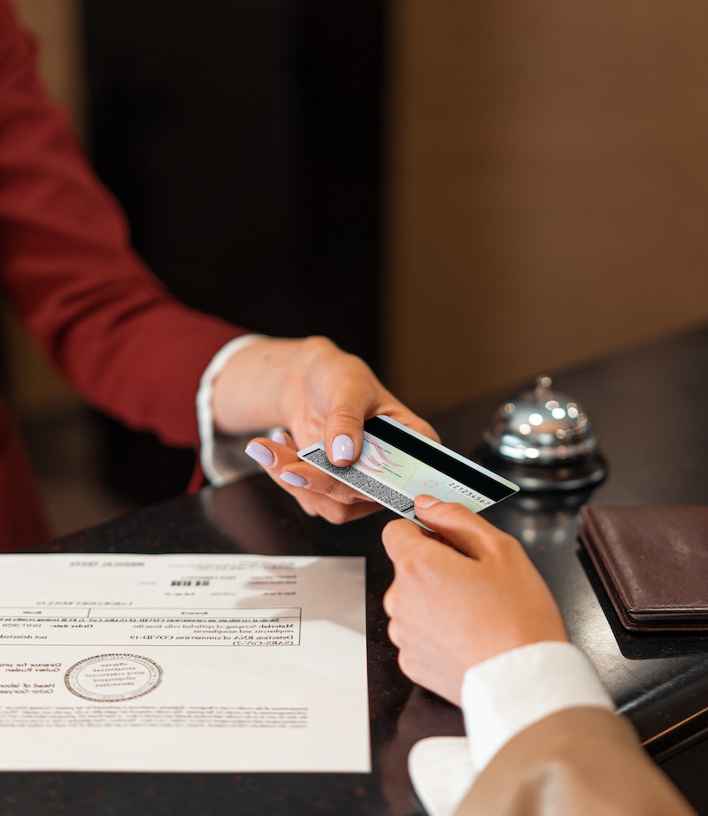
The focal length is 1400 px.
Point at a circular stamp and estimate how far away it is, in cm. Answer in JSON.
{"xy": [113, 677], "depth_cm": 52.9}
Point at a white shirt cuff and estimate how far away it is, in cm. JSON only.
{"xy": [205, 409], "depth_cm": 76.1}
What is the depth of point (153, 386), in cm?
79.3
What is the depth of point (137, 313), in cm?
83.8
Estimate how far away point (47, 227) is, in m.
0.834
